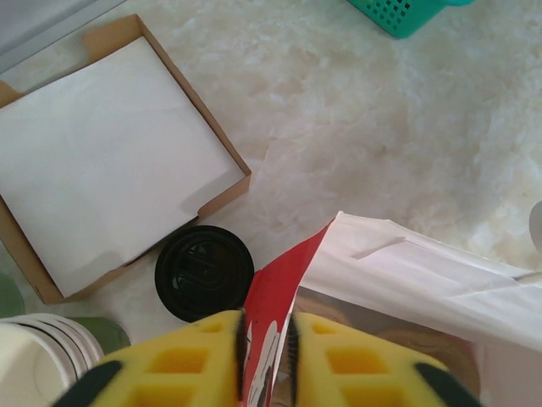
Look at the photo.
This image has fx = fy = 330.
> Would the cardboard box at x=107, y=38 be on the left or right hand side of a person looking over the camera's shoulder?
left
> Going by the picture, should the cardboard box at x=107, y=38 be shifted left or right to make it less off-centre?
right
